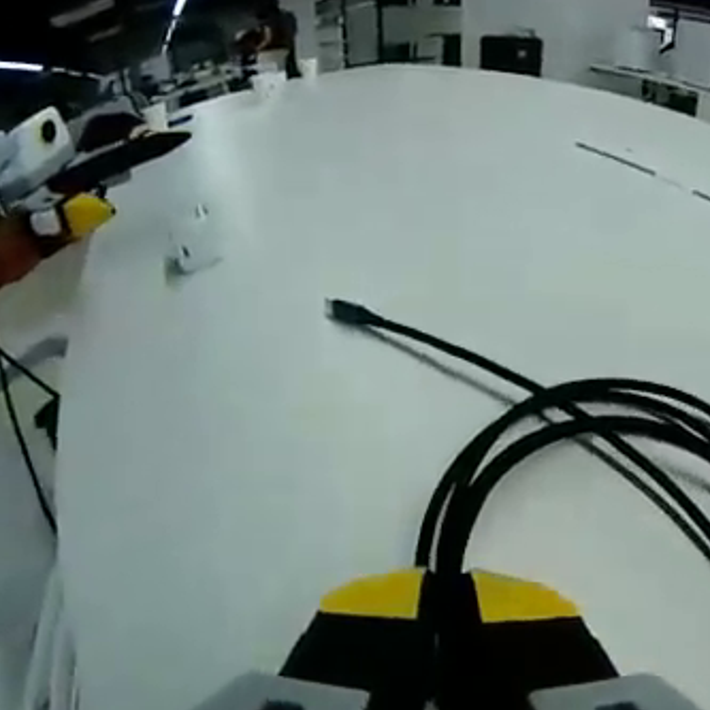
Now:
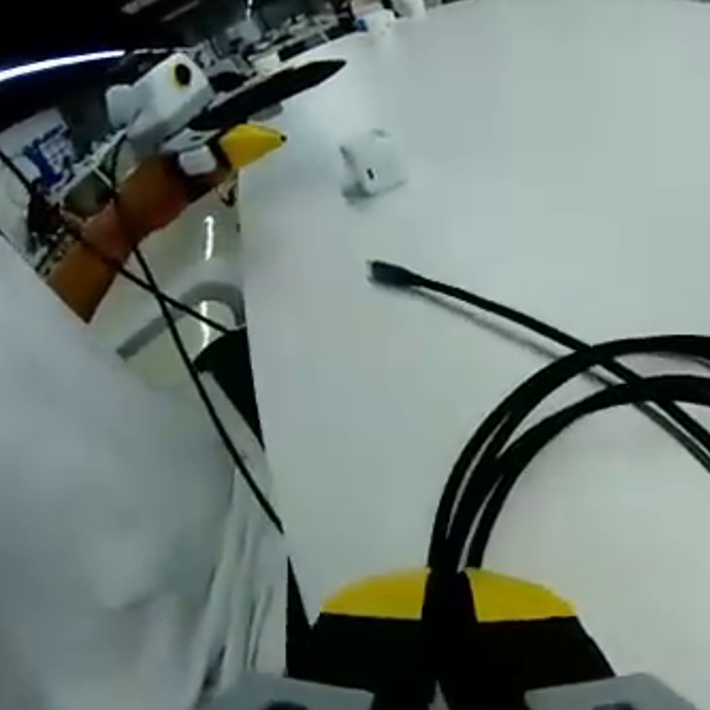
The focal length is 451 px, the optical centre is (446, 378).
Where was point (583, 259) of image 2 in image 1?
[346, 350]
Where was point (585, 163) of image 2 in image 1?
[384, 250]
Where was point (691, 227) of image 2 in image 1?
[467, 317]
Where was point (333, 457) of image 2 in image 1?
[104, 526]
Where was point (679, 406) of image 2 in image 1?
moved
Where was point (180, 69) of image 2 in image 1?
[47, 125]
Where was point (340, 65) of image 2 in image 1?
[186, 137]
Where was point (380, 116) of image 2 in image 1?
[226, 187]
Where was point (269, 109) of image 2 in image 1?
[117, 177]
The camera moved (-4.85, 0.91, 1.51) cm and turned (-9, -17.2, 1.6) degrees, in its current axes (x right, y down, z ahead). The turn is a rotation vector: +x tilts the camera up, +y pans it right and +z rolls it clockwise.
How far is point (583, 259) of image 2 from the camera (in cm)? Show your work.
In image 1: (346, 350)
Lens distortion: too large to triangulate
Estimated depth ≈ 20.1 cm
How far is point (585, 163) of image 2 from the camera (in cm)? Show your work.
In image 1: (384, 250)
Lens distortion: too large to triangulate
Estimated depth ≈ 25.8 cm
